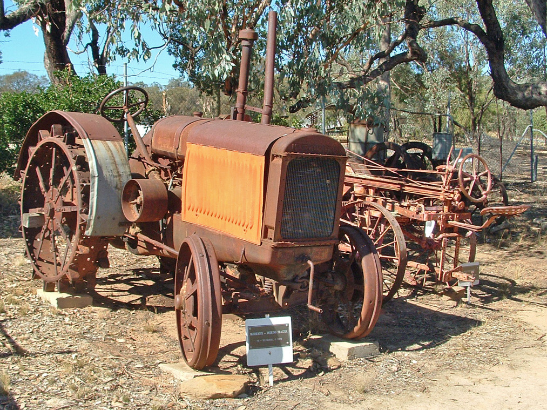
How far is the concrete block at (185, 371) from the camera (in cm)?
415.2
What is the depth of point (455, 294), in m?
6.871
